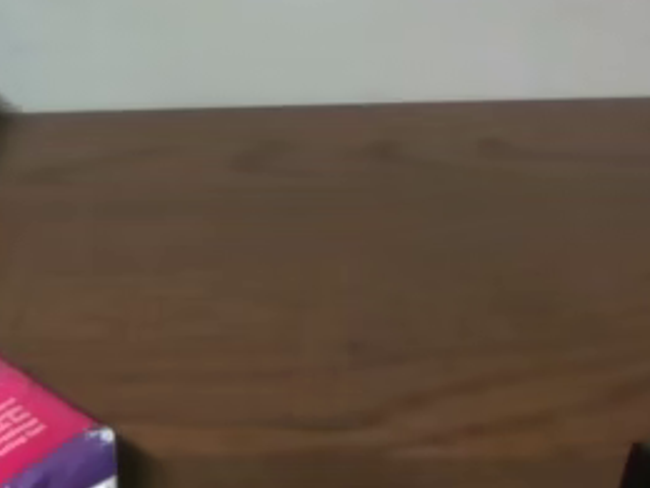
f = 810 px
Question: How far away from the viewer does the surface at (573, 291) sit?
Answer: Maybe 42.5 cm.

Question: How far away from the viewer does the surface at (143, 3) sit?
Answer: Maybe 55.6 cm.

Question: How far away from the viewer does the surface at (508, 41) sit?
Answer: Maybe 60.2 cm.

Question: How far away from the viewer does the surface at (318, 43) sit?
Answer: Maybe 58.7 cm.

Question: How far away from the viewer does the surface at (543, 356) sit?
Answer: Maybe 38.2 cm.

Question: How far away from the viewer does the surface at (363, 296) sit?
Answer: Maybe 41.2 cm.

